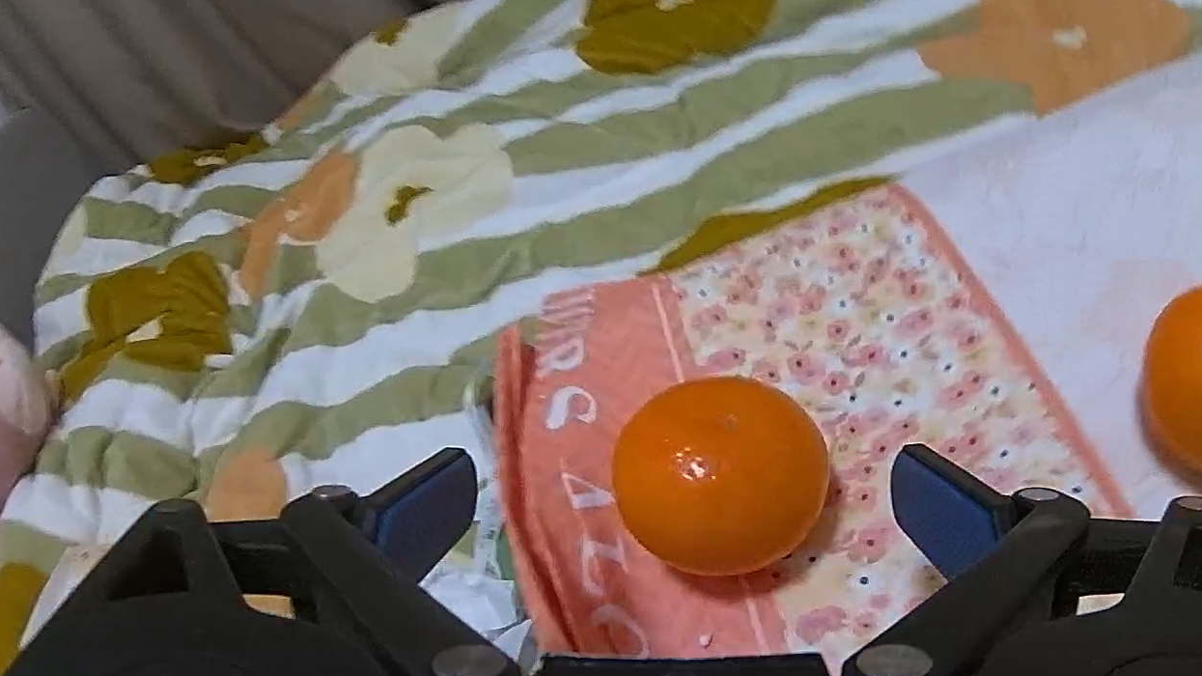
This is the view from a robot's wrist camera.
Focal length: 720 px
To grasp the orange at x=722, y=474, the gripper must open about 63 mm.
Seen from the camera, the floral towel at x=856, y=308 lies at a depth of 263 mm.
